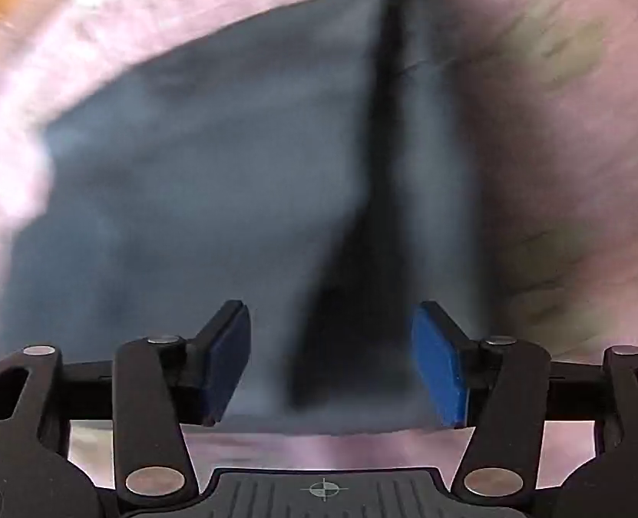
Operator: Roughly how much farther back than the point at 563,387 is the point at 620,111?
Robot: 0.126 m
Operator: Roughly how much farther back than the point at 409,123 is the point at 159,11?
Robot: 0.235 m
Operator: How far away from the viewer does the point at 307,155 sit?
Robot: 0.232 m
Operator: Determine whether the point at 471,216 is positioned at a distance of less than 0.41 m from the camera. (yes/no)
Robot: yes
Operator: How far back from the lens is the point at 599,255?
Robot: 0.198 m
